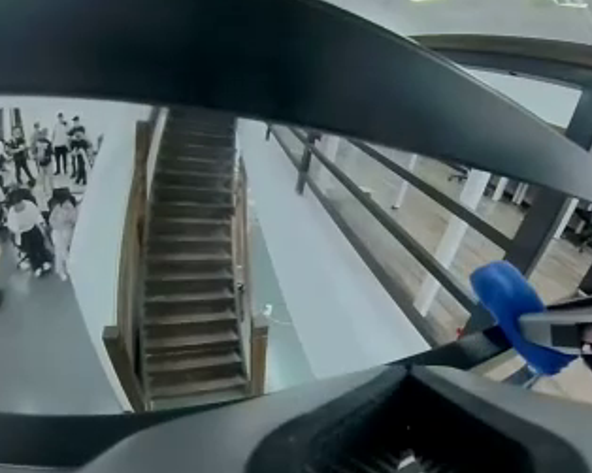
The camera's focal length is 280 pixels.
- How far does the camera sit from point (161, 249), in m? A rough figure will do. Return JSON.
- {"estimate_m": 4.05}
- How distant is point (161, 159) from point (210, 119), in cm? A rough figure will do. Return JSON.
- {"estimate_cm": 118}
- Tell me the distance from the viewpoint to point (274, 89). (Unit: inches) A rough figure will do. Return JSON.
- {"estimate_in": 6}
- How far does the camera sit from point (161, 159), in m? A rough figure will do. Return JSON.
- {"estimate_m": 4.58}
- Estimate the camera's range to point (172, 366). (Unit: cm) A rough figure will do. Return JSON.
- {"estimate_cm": 347}
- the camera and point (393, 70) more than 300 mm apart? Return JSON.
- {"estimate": false}
